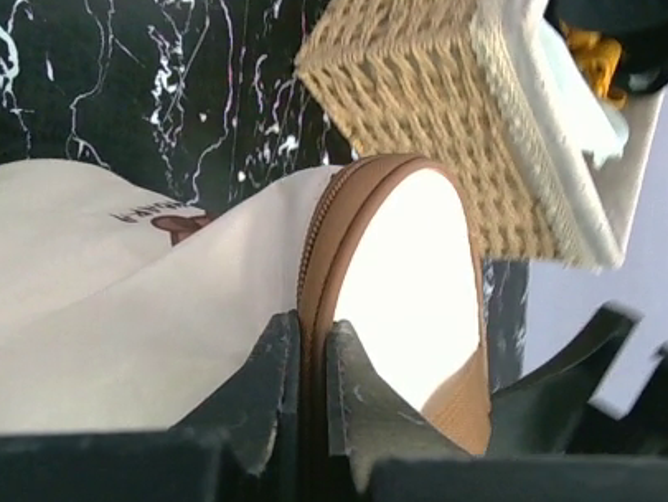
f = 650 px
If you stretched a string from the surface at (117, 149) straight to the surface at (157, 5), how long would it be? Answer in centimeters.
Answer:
Straight line: 9.1 centimeters.
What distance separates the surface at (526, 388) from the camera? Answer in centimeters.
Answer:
Approximately 31.7 centimeters.
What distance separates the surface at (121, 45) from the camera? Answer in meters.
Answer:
Roughly 0.360 meters from the viewpoint.
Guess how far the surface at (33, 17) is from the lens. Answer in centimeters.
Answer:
That's 32.1 centimeters.
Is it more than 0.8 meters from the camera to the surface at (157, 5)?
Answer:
no
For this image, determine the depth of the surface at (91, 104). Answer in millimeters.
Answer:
Approximately 348 millimeters.
